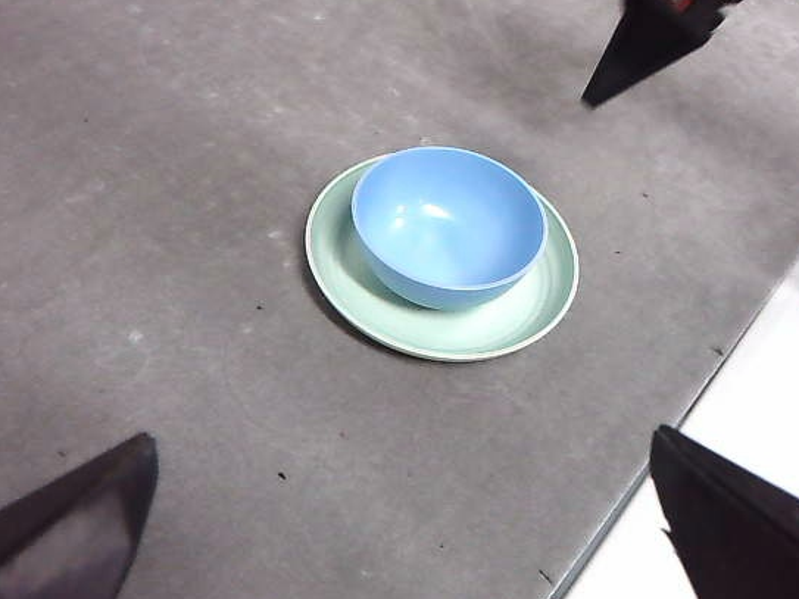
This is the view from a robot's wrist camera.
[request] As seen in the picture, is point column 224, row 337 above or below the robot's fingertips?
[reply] Above
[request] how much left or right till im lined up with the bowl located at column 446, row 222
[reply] Right by 3.0 cm
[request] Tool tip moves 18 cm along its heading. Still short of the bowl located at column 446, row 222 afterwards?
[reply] Yep
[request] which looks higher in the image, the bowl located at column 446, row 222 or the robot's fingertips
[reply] The bowl located at column 446, row 222
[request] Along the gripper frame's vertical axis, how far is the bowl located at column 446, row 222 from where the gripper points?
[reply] Down by 6.3 cm
